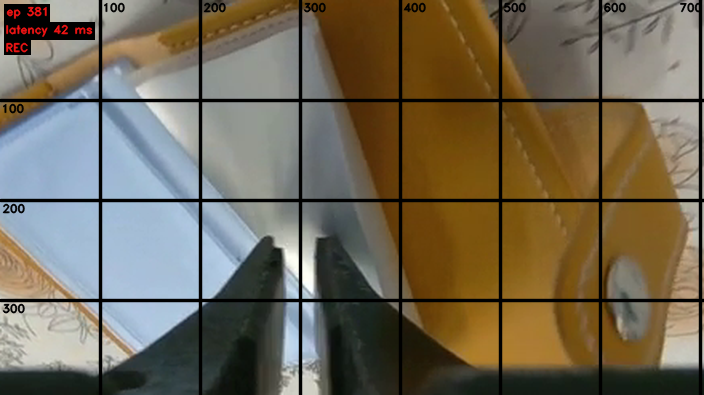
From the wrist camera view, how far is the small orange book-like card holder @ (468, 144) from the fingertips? 4.6 cm
